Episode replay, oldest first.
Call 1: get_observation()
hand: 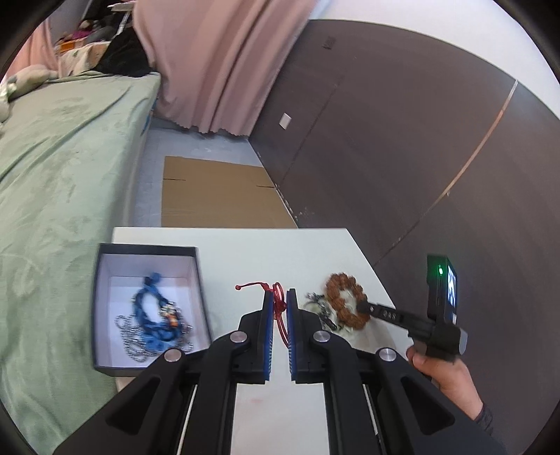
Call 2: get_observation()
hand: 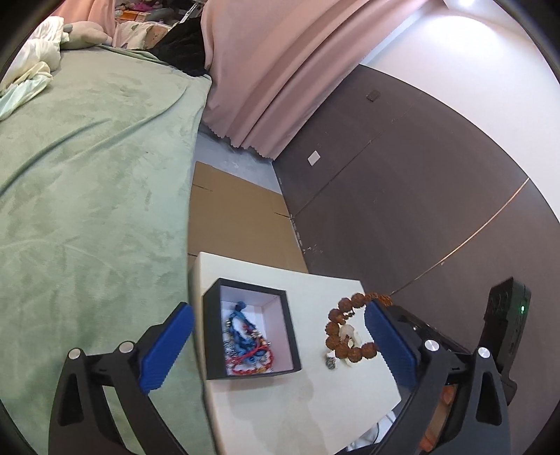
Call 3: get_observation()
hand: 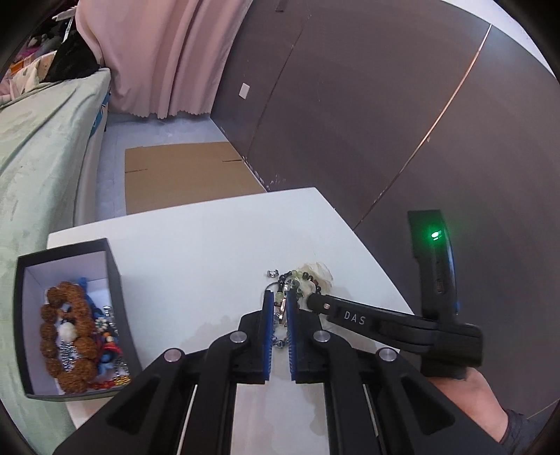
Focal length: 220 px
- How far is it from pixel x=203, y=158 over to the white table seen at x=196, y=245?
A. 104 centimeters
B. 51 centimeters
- A
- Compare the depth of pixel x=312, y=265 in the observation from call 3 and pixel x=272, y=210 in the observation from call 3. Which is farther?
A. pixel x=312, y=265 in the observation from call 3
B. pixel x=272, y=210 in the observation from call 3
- B
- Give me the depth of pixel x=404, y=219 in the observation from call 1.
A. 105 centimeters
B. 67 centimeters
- B
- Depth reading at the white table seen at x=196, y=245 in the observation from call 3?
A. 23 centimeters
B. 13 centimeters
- A
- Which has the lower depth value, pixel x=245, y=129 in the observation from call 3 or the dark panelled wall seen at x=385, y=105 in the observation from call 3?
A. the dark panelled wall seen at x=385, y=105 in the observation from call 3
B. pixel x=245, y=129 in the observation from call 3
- A
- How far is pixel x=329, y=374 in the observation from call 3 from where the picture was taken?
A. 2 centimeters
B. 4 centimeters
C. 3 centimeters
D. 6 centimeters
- D
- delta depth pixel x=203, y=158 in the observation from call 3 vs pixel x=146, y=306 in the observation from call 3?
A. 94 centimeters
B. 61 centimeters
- A
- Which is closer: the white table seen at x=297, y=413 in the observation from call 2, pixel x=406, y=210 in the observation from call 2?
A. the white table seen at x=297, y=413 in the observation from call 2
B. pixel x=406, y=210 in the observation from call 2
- A
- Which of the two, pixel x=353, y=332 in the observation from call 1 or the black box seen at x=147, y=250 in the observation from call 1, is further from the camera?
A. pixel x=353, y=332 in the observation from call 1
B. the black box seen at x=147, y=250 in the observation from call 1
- A
